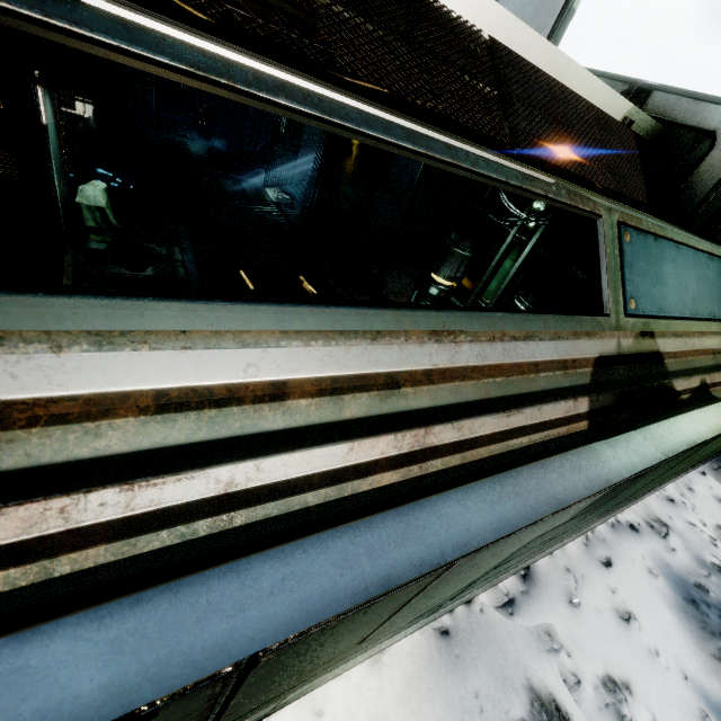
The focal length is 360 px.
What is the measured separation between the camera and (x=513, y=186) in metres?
1.69

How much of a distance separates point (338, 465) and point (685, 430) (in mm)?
2526

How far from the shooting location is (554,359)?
180cm

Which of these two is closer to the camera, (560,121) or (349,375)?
(349,375)

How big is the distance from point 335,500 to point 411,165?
962 centimetres

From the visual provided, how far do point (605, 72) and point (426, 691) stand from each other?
8141 mm

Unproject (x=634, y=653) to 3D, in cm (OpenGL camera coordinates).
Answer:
(328, -350, -430)

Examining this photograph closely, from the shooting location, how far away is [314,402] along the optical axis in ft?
3.61

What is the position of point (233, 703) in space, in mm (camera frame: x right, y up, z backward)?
(-447, -1209, -1271)

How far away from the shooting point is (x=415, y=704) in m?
3.19

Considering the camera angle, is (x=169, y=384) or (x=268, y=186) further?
(x=268, y=186)

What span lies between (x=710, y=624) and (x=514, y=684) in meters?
3.49

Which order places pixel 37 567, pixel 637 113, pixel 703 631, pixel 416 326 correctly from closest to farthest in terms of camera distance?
pixel 37 567 → pixel 416 326 → pixel 637 113 → pixel 703 631

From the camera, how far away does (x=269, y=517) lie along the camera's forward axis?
1011mm

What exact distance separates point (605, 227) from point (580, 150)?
5.80ft

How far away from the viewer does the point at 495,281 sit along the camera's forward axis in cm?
656

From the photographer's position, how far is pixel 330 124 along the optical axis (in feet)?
3.86

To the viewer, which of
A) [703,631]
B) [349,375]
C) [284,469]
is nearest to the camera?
[284,469]

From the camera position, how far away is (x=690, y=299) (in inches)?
112

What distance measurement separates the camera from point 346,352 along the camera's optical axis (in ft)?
3.83

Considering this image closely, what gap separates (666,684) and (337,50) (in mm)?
6945

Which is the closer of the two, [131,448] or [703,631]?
[131,448]

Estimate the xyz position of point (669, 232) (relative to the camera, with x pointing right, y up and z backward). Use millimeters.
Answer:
(2314, 957, -2697)
